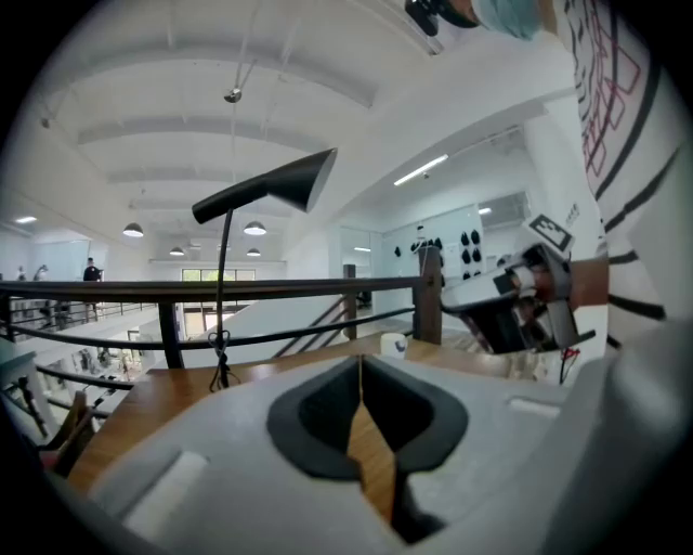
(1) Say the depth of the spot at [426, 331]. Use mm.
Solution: Roughly 1414 mm
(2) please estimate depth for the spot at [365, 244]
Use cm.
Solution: Roughly 494 cm
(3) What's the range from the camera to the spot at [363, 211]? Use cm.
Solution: Roughly 485 cm
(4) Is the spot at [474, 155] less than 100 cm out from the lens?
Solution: No
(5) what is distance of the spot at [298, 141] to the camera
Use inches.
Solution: Roughly 111 in
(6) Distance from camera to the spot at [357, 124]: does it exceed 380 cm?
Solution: No
